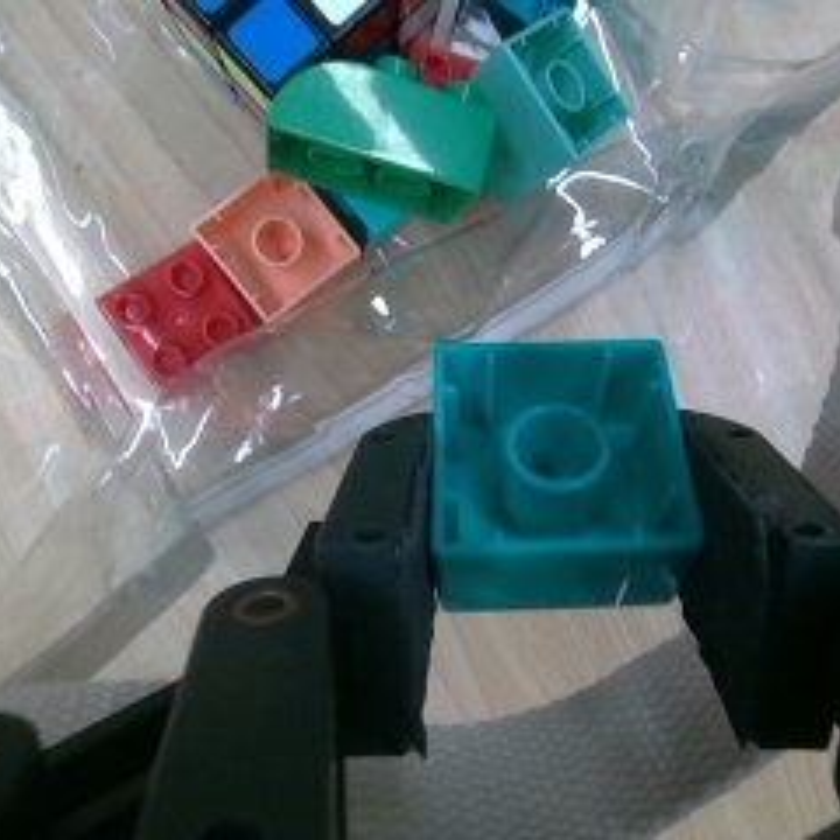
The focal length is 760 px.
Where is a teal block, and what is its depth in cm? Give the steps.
Location: (540, 82)
Endpoints: (498, 51), (570, 167)
Size in the image = sqrt((570 - 498)^2 + (167 - 51)^2) = 137 px
Physical size: about 2.9 cm
Distance from the camera = focal length * physical size / size in the image = 760 * 2.9 / 137 = 16.1 cm
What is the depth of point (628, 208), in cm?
23.5
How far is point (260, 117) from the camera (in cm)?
20.8
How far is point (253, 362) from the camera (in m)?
0.225
